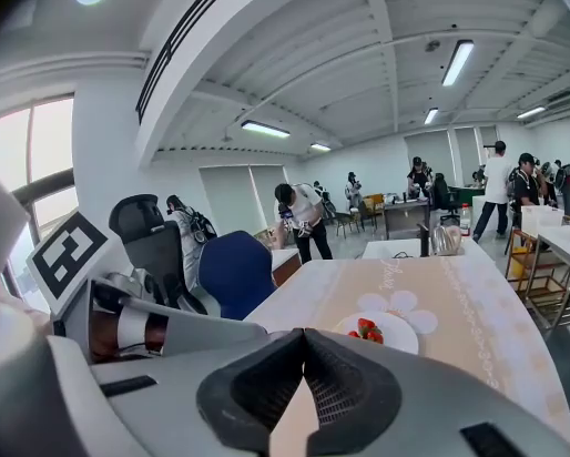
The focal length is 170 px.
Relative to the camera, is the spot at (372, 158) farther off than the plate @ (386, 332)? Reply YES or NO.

YES

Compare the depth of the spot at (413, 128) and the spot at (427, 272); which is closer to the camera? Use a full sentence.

Measured from the camera, the closer of the spot at (413, 128) and the spot at (427, 272) is the spot at (427, 272).

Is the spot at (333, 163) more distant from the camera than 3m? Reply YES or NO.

YES

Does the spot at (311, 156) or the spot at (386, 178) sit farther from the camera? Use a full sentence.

Comparing the spot at (311, 156) with the spot at (386, 178), the object at greater depth is the spot at (311, 156).

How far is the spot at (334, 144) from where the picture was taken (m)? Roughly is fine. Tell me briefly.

From the lens, the spot at (334, 144) is about 4.8m away.

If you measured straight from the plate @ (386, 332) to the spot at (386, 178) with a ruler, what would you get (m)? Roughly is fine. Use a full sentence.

The actual distance between the plate @ (386, 332) and the spot at (386, 178) is close to 5.3m.

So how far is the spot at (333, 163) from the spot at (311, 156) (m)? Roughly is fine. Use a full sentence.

Measured in 3D, the distance from the spot at (333, 163) to the spot at (311, 156) is 0.8m.

